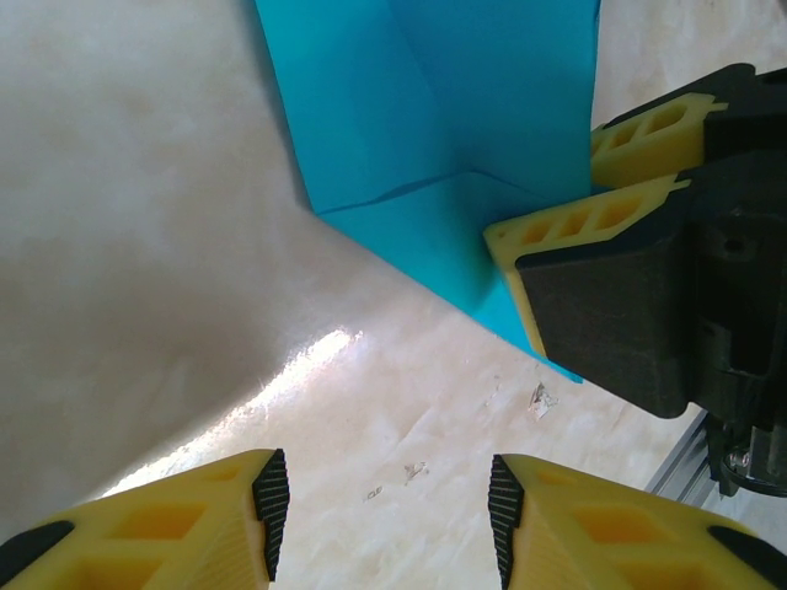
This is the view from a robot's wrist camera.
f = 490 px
**Check whether the blue paper at (x=438, y=113) lies right of the TCP. (Y/N)**
Y

**Determine if the end effector, advanced 30mm along its pointing direction, would still be short of the blue paper at (x=438, y=113). (Y/N)**
Y

**The blue paper at (x=438, y=113): how far above or below the gripper axis, as the wrist camera sees it? Reply in plain English.**
Estimate: 59mm up.

